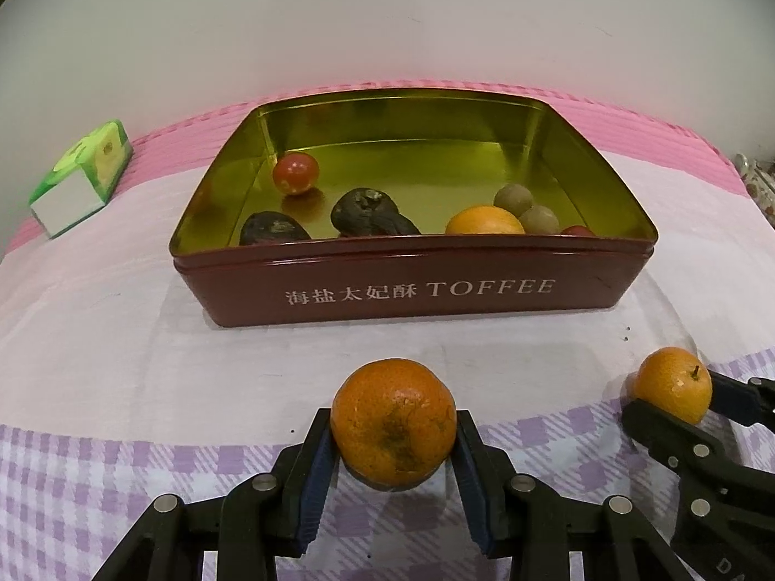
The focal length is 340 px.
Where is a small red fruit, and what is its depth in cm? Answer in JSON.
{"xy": [296, 172], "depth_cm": 19.7}
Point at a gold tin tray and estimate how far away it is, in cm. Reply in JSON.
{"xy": [440, 149], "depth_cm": 24.7}
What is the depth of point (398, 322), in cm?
16.2
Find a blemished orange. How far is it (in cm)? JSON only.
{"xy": [394, 415], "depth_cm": 9.7}
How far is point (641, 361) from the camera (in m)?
0.147
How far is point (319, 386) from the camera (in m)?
0.145
